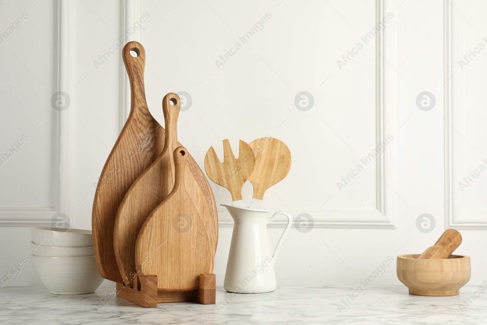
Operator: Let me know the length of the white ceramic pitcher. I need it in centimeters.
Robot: 16.0 cm.
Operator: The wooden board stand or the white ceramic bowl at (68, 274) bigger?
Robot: The wooden board stand.
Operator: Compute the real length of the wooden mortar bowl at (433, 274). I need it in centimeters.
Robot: 13.4 cm.
